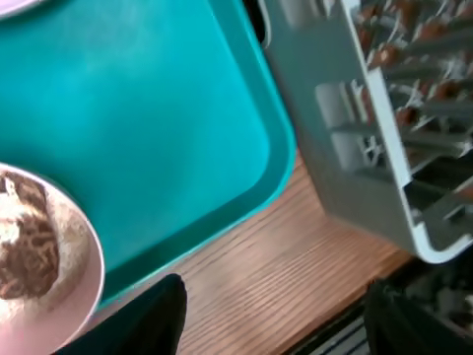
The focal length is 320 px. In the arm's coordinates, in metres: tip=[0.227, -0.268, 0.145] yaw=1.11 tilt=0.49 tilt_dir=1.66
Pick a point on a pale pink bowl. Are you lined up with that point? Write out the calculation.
Pale pink bowl: pixel (51, 331)
Where the gripper would land: (188, 186)
Gap right in the image ≈ -0.085 m
Gap up in the image ≈ -0.074 m
Image right, in the arm's axes = (cos(yaw), sin(yaw)) = (cos(1.11), sin(1.11)) = (0.445, 0.896)
Image up, in the arm's axes = (-sin(yaw), cos(yaw)) = (-0.896, 0.445)
Move = gap right × image right + gap up × image up = -0.085 × (0.445, 0.896) + (-0.074) × (-0.896, 0.445) = (0.028, -0.109) m
Goal = tip + move = (0.227, -0.268) + (0.028, -0.109) = (0.255, -0.377) m
Distance to move = √(0.028² + (-0.109)²) = 0.113 m
Lined up (within 0.02 m)? 0.113 ≥ 0.02, so no
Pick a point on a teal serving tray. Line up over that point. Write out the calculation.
Teal serving tray: pixel (121, 99)
Where the gripper would land: (188, 186)
Gap right in the image ≈ -0.038 m
Gap up in the image ≈ 0.059 m
Image right, in the arm's axes = (cos(yaw), sin(yaw)) = (cos(1.11), sin(1.11)) = (0.445, 0.896)
Image up, in the arm's axes = (-sin(yaw), cos(yaw)) = (-0.896, 0.445)
Move = gap right × image right + gap up × image up = -0.038 × (0.445, 0.896) + 0.059 × (-0.896, 0.445) = (-0.070, -0.008) m
Goal = tip + move = (0.227, -0.268) + (-0.070, -0.008) = (0.157, -0.276) m
Distance to move = √((-0.070)² + (-0.008)²) = 0.070 m
Lined up to begin with (within 0.02 m)? 0.070 ≥ 0.02, so no
